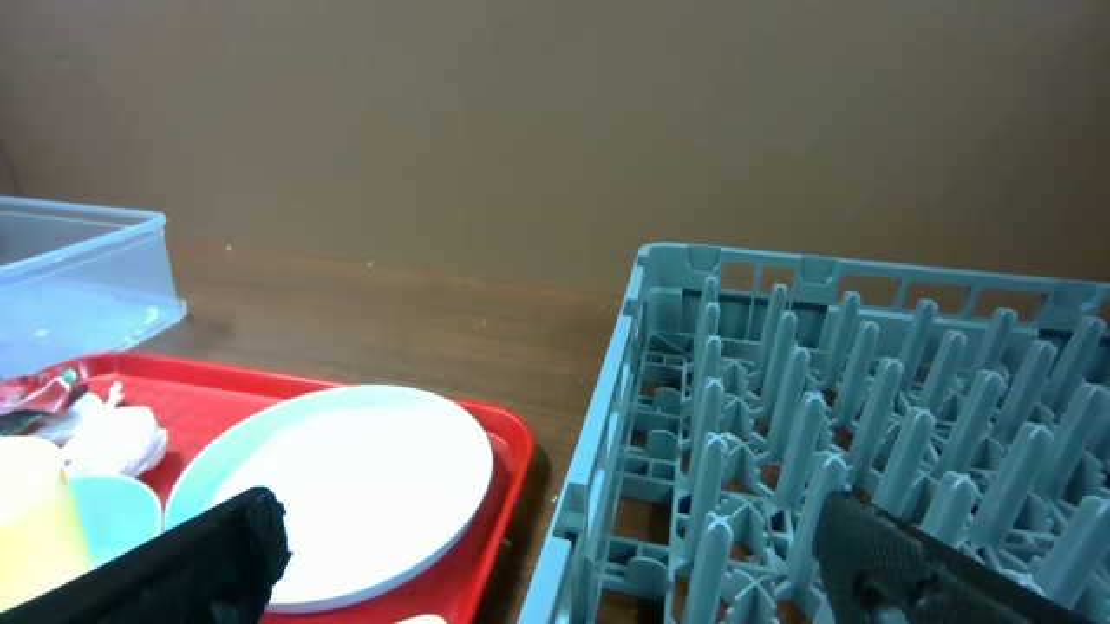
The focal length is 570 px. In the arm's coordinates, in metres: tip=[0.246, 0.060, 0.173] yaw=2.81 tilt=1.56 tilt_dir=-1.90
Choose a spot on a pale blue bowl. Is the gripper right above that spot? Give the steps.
Pale blue bowl: at (117, 501)
Going straight down, the gripper lands: below the image
Gap right in the image ≈ -0.223 m
Gap up in the image ≈ 0.148 m
Image right, in the arm's axes = (cos(yaw), sin(yaw)) = (cos(2.81), sin(2.81)) = (-0.946, 0.326)
Image up, in the arm's axes = (-sin(yaw), cos(yaw)) = (-0.326, -0.946)
Move = gap right · image right + gap up · image up = -0.223 · (-0.946, 0.326) + 0.148 · (-0.326, -0.946) = (0.163, -0.213) m
Goal = tip + move = (0.246, 0.060) + (0.163, -0.213) = (0.409, -0.153) m
Distance to move = √(0.163² + (-0.213)²) = 0.268 m
Lined up (within 0.02 m)? 0.268 ≥ 0.02, so no
